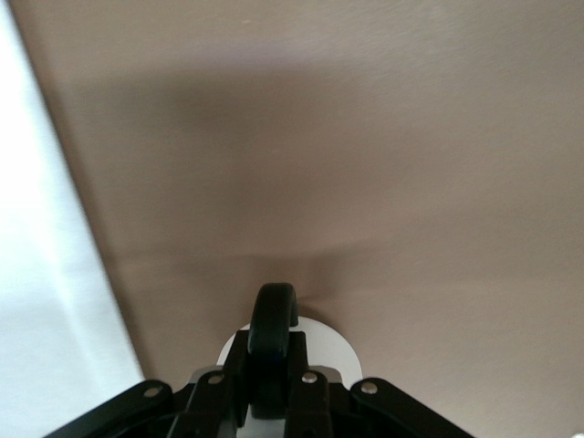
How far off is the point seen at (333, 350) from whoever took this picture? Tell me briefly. Approximately 0.194m.
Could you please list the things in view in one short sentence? A black gripper, a curved black piece between its jaws, a rounded white object, a brown surface and a pale area at the left are in view.
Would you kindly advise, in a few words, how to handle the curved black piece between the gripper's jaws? Grip it firmly but gently
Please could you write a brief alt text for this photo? Black gripper above a brown surface
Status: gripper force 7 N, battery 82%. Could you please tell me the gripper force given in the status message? 7 N
